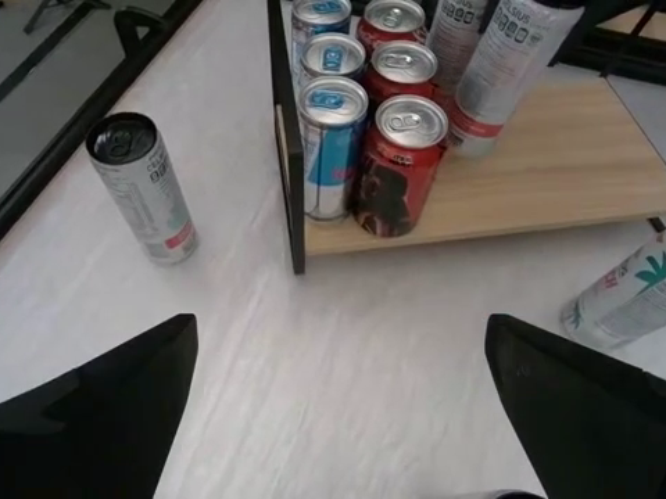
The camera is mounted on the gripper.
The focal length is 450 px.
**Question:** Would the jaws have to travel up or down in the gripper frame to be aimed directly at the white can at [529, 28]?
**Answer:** Move the gripper up.

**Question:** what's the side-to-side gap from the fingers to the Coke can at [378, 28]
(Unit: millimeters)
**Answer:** Approximately 60 mm right.

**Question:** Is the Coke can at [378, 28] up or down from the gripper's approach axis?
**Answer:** Shift up.

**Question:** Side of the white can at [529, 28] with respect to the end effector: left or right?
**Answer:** Right for the white can at [529, 28].

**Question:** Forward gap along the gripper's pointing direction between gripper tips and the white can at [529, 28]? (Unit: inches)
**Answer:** 10.2 in more.

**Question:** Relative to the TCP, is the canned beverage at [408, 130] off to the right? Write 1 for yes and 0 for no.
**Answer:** 1

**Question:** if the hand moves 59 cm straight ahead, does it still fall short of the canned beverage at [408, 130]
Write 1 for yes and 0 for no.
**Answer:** 0

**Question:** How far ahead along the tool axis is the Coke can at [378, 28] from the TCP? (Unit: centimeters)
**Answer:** Still 33.7 cm.

